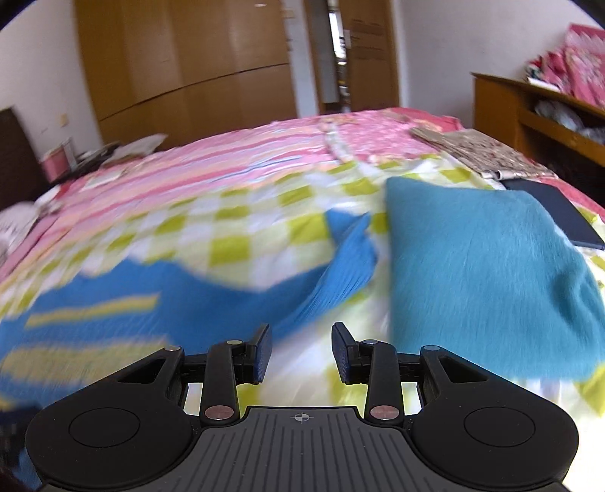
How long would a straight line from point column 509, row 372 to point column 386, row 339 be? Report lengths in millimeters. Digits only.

111

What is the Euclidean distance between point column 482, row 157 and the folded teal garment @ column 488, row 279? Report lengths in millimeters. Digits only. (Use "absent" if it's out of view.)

532

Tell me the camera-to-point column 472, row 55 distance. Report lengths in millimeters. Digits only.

1379

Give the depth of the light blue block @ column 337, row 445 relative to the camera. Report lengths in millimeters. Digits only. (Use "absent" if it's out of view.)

absent

